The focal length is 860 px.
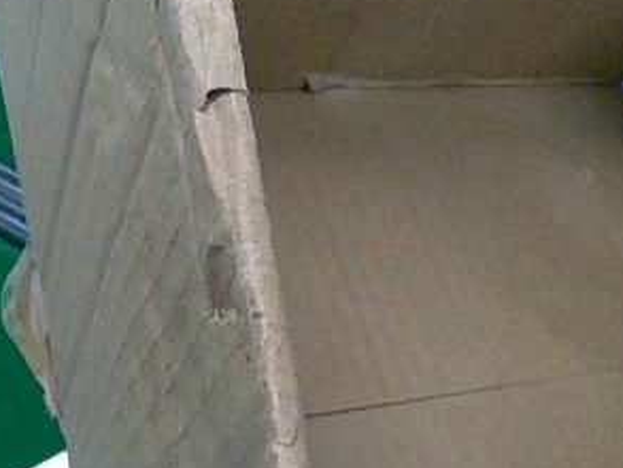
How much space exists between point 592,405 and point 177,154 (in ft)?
0.889

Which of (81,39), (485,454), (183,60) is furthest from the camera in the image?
(485,454)

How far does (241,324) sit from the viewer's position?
3.44 inches

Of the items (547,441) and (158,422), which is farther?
(547,441)

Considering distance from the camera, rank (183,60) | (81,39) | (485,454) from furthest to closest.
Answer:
(485,454)
(81,39)
(183,60)

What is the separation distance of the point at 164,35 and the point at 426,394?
0.756 ft

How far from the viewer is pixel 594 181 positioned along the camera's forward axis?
1.321 feet

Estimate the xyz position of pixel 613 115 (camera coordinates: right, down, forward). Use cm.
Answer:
(13.9, -5.4, 43.2)

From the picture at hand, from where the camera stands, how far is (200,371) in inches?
3.89

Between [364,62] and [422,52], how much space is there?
0.025 metres

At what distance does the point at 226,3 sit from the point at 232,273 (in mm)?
33

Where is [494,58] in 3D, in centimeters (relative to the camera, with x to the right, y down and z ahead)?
(7.8, -7.6, 40.1)

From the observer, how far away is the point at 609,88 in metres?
0.443

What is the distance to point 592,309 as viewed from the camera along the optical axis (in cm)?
36.0

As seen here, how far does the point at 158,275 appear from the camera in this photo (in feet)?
0.370

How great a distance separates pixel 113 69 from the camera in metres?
0.127

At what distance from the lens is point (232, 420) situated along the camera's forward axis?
0.091 metres

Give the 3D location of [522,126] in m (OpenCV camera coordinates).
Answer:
(0.093, -0.047, 0.408)

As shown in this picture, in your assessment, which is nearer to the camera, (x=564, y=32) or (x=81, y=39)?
(x=81, y=39)

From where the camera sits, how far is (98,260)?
0.155 m

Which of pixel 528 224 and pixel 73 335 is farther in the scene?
pixel 528 224

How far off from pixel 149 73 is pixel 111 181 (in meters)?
0.037

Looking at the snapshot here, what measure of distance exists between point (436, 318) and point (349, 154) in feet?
0.259
